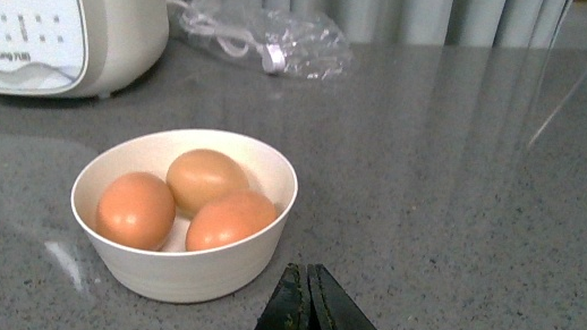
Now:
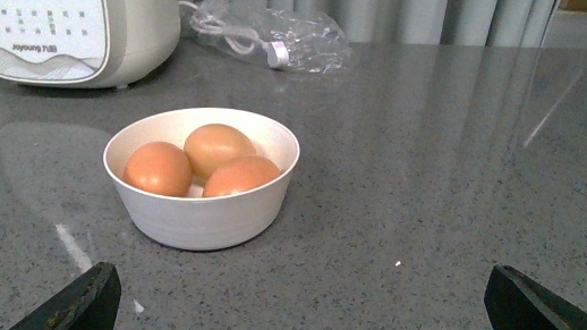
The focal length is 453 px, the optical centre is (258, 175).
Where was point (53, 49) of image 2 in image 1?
[26, 57]
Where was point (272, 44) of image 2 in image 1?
[267, 48]
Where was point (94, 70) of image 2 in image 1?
[72, 80]
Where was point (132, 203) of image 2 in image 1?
[104, 253]
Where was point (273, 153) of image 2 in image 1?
[268, 187]
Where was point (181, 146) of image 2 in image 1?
[164, 177]
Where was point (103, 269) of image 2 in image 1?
on the gripper
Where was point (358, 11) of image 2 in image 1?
[358, 10]
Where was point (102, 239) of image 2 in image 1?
[72, 288]
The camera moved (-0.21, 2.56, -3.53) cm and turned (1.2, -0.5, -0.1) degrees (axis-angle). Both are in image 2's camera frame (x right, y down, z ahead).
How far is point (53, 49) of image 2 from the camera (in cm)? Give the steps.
Match in image 1: (26, 57)
Lens distortion: small
With the camera's turn undone = (26, 57) rotated by (-1.2, 0.5, 0.1) degrees = (32, 67)
Disparity in x = 32 - 53 = -21 px
Pixels from centre = 32 - 258 = -226 px
Depth = (focal length * move right - pixels from centre * move ahead) / disparity = (453 * (-0.21) - (-226) * (-3.53)) / (-21) = (-95.13 - 797.78) / (-21) = -892.91 / (-21) = 42.5 cm
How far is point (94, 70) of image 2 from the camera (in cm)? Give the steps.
Match in image 1: (72, 80)
Lens distortion: small
With the camera's turn undone = (72, 80) rotated by (-1.2, 0.5, 0.1) degrees = (78, 90)
Disparity in y = 90 - 70 = 20 px
Pixels from centre = 90 - 175 = -85 px
Depth = (focal length * move down - pixels from centre * move ahead) / disparity = (453 * 2.56 - (-85) * (-3.53)) / 20 = (1159.68 - 300.05) / 20 = 859.63 / 20 = 43.0 cm
